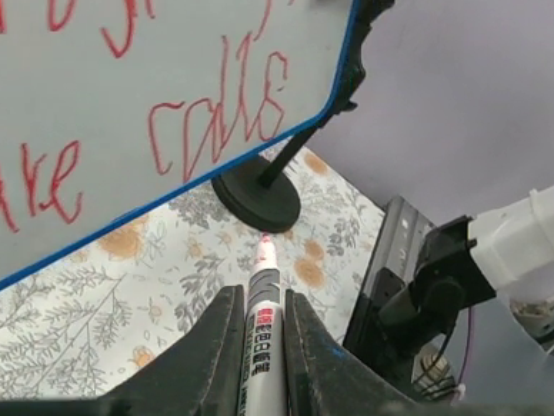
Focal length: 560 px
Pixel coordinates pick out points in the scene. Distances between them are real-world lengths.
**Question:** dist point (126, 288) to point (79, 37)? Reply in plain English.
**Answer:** The direct distance between point (126, 288) and point (79, 37) works out to 27.4 cm.

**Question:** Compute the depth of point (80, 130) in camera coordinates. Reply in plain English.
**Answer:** The distance from the camera to point (80, 130) is 24.1 cm.

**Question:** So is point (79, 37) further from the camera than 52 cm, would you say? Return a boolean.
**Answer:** false

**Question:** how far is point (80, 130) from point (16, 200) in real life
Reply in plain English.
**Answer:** The actual distance between point (16, 200) and point (80, 130) is close to 4.0 cm.

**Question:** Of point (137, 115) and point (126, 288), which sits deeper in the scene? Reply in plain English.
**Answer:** Of point (137, 115) and point (126, 288), the one sitting further away is point (126, 288).

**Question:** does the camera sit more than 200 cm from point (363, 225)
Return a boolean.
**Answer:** false

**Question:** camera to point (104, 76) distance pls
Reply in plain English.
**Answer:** In camera coordinates, point (104, 76) has a depth of 23.8 cm.

